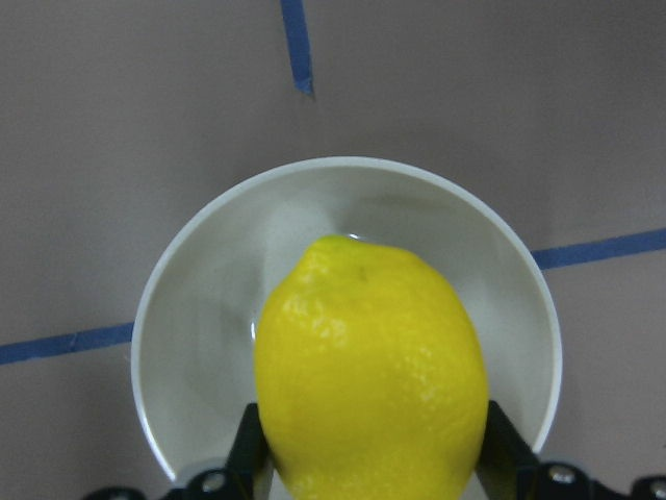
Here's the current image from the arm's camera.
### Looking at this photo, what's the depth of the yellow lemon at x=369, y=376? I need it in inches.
4.6 in

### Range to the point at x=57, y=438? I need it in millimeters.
252 mm

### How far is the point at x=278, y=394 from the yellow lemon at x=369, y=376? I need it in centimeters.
2.4 cm

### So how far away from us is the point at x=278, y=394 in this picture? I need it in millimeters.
123 mm

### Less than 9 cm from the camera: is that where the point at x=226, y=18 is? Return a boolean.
false

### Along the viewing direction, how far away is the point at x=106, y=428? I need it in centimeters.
25.1 cm

